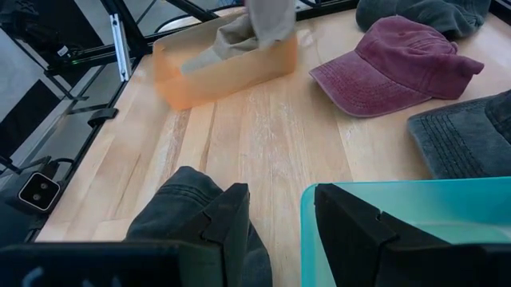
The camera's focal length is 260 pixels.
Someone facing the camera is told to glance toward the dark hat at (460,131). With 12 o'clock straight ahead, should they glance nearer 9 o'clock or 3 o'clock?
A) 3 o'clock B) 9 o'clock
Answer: B) 9 o'clock
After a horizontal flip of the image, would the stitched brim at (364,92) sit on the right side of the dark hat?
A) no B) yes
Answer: B) yes
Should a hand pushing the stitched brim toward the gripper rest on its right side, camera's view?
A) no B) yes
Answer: B) yes
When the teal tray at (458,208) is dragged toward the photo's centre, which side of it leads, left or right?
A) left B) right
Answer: A) left
